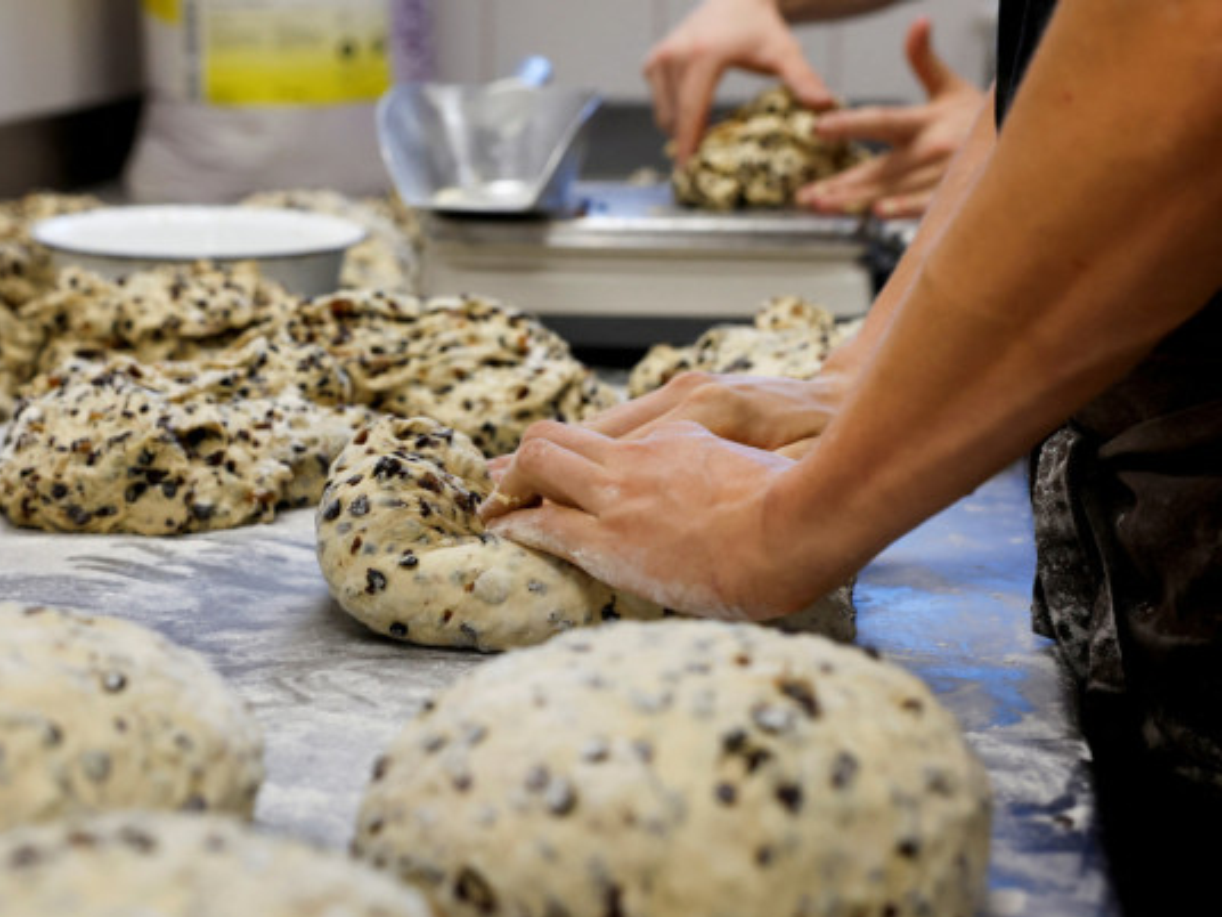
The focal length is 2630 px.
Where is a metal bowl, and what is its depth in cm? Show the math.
Location: (206, 240)
Edge pixels: (35, 233), (359, 242)
Span in pixels = √((359 − 35)² + (242 − 233)²) = 324 px
True span ≈ 22.0 cm
Depth = focal length × true span ÷ span in pixels = 2630 × 22.0 ÷ 324 = 178.6 cm
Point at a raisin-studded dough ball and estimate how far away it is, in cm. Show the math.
Location: (687, 813)
Edge pixels: (368, 799), (988, 826)
Span in pixels = √((988 − 368)² + (826 − 799)²) = 621 px
True span ≈ 21.3 cm
Depth = focal length × true span ÷ span in pixels = 2630 × 21.3 ÷ 621 = 90.2 cm
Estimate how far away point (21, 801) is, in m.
0.914
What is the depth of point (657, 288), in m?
1.775
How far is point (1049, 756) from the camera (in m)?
1.071
